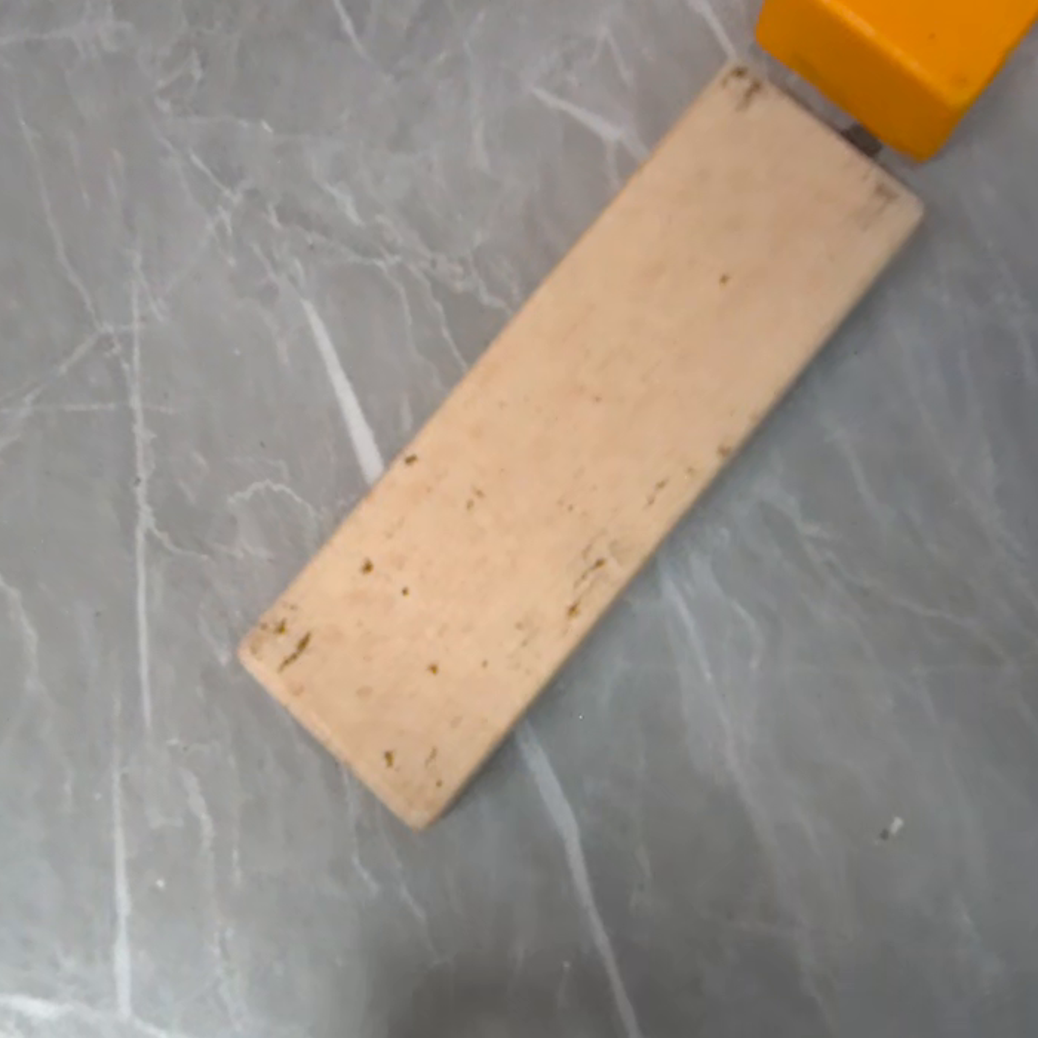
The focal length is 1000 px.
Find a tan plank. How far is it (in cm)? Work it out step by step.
Pixel: (660, 340)
Endpoints: (326, 744), (837, 136)
Size in pixels = sqrt((837 - 326)^2 + (744 - 136)^2) = 794 px
True size ≈ 9.1 cm
Distance from the camera = focal length * true size / size in pixels = 1000 * 9.1 / 794 = 11.5 cm
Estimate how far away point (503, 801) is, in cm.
12.6
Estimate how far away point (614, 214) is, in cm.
12.1
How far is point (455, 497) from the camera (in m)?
0.117
